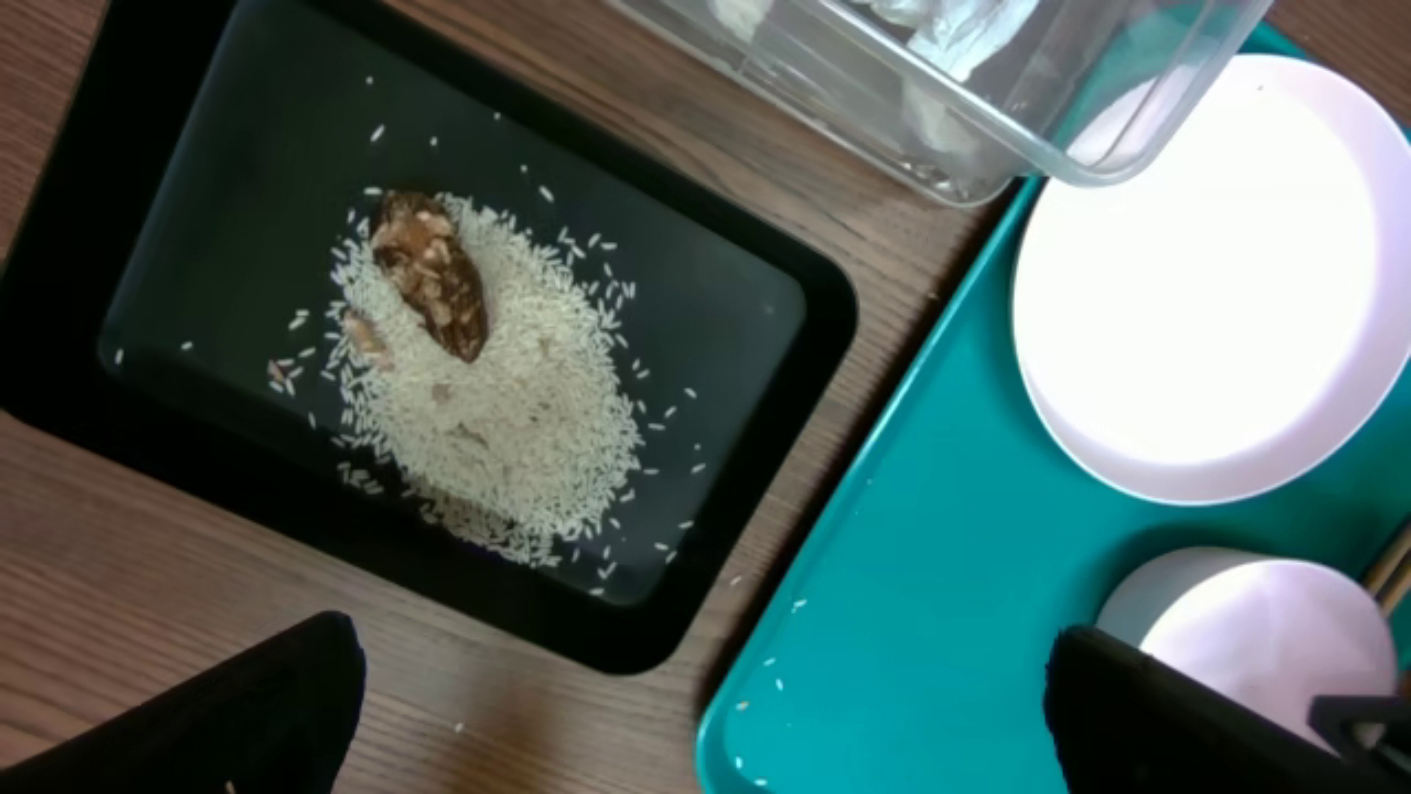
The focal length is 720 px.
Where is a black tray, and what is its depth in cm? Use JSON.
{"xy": [217, 157], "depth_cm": 26.9}
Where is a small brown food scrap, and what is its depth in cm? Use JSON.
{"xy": [424, 261], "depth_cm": 26.2}
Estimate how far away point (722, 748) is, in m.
0.340
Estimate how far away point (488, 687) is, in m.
0.325
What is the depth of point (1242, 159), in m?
0.303
